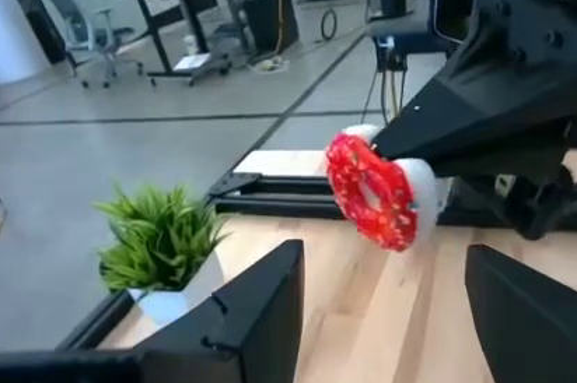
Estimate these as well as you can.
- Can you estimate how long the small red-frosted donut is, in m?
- 0.047 metres
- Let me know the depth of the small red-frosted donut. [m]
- 0.158 metres
